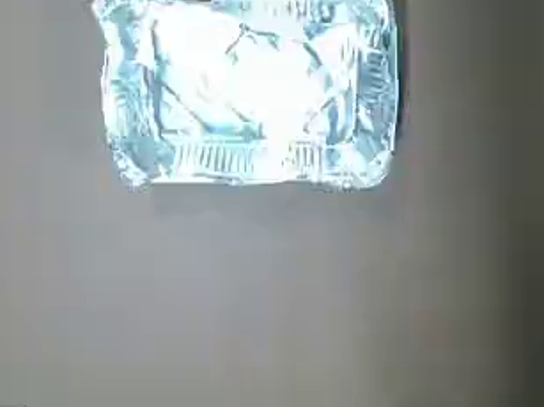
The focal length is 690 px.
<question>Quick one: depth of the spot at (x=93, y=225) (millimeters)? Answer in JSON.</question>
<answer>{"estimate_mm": 609}</answer>
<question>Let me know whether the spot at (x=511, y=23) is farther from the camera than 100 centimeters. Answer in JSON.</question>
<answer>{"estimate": false}</answer>
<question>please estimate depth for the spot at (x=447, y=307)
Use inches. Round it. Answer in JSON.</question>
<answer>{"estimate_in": 24}</answer>
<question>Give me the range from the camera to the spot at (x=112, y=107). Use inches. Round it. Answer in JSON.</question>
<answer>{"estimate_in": 21}</answer>
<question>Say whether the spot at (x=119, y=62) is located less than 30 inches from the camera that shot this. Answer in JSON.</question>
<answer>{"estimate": true}</answer>
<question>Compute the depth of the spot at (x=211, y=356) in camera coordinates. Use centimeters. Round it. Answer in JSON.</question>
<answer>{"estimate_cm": 64}</answer>
